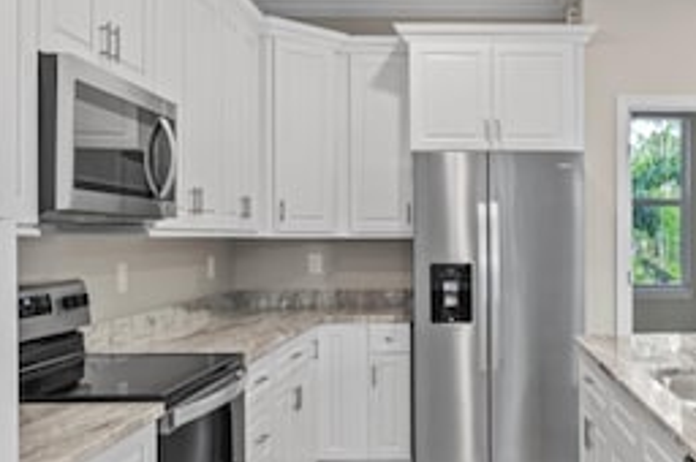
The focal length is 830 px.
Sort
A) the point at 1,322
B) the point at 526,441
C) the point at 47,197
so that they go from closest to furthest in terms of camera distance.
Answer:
1. the point at 1,322
2. the point at 47,197
3. the point at 526,441

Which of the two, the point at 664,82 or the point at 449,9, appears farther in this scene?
the point at 449,9

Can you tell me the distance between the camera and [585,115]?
447cm

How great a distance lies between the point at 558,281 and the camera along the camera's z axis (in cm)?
431

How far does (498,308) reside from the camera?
4.34m

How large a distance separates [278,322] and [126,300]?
2.75ft

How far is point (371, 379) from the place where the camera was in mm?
4627

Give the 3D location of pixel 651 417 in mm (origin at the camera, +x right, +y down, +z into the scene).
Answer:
(756, 464, 1948)

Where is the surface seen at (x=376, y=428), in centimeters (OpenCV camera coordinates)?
(18, 110, 462)

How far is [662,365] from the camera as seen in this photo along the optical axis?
259cm

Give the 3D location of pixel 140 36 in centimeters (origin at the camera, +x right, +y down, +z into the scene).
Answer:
(-70, -68, 312)

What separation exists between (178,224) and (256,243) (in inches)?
77.4

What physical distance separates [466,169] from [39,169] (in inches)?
99.1

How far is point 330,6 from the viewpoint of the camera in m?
5.31

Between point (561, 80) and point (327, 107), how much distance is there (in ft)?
4.45

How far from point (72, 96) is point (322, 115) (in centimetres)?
258

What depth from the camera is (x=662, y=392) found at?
2.11 metres

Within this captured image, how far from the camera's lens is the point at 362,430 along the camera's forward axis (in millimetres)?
4632

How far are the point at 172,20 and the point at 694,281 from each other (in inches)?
198

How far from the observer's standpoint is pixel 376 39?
16.1 ft

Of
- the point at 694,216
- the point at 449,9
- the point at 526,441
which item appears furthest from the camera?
the point at 694,216

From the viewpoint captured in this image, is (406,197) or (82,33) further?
(406,197)

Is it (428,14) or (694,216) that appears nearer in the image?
(428,14)
